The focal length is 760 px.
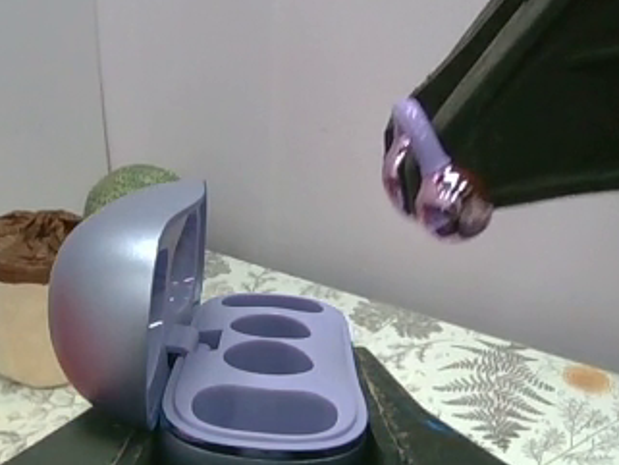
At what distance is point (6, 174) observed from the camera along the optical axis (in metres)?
0.819

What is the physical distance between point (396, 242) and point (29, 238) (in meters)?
0.371

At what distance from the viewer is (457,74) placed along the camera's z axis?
0.476 ft

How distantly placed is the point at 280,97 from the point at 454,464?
741 millimetres

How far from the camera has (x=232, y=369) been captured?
104 mm

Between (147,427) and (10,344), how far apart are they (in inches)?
21.70

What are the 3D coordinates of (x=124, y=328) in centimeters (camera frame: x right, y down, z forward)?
(-2.2, 1.2, 8.9)

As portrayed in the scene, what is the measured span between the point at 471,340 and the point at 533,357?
58 mm

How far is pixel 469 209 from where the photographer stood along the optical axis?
0.434 feet

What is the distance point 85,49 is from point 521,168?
829 mm

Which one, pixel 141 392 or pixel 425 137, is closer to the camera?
pixel 141 392

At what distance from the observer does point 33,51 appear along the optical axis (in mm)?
815

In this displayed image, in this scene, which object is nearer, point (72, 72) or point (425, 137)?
point (425, 137)

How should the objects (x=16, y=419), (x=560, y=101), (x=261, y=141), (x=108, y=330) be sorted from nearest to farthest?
(x=108, y=330)
(x=560, y=101)
(x=16, y=419)
(x=261, y=141)

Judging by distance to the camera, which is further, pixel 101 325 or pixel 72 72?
pixel 72 72

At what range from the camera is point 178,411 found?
0.324ft

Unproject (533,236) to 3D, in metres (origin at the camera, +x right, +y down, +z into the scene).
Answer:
(0.211, 0.004, 0.724)

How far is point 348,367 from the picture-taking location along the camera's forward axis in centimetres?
11.3

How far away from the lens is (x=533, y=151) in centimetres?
13.4

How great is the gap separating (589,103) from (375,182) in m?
0.654

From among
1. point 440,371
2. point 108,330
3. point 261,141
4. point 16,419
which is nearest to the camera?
point 108,330

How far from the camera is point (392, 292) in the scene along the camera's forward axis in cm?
81.8

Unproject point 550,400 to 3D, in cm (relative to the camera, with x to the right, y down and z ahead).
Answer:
(20.4, 14.2, 64.2)
